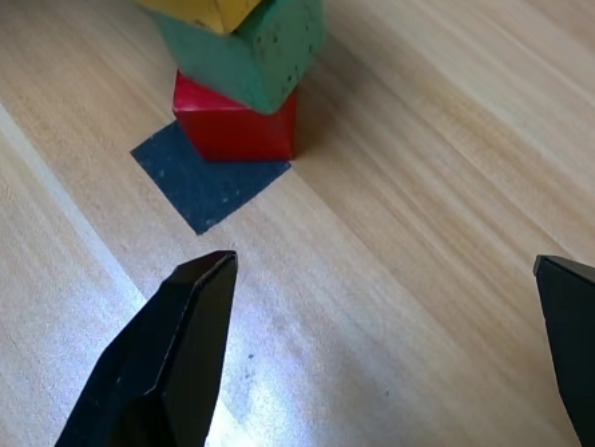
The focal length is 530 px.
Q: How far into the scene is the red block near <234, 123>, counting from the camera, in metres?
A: 0.201 m
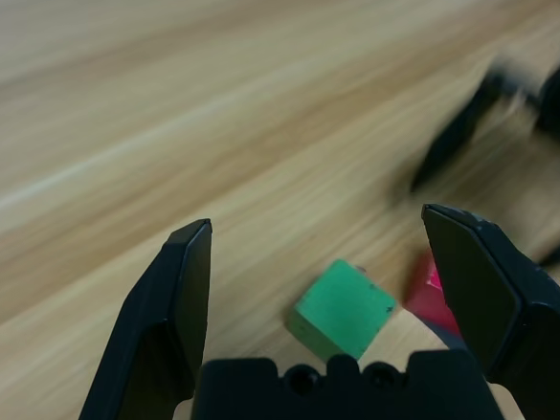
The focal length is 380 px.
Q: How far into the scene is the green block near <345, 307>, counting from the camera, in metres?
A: 0.196 m
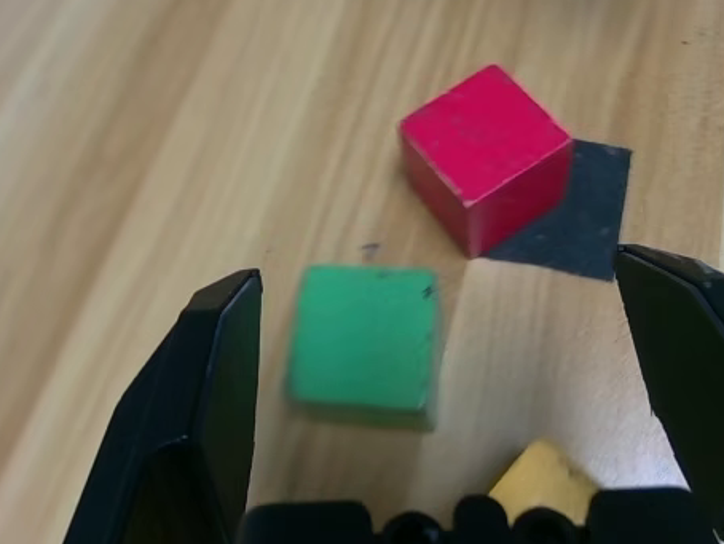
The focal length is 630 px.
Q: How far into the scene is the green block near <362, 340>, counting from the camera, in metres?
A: 0.179 m
